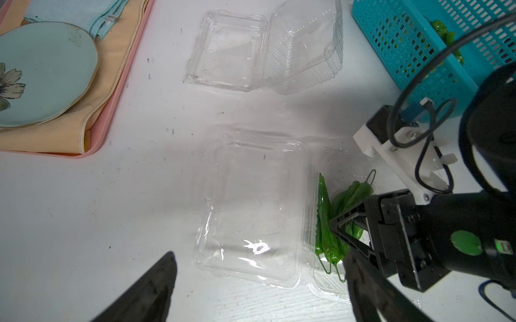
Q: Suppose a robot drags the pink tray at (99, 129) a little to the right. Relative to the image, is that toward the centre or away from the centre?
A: toward the centre
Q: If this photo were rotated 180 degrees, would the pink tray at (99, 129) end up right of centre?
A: yes
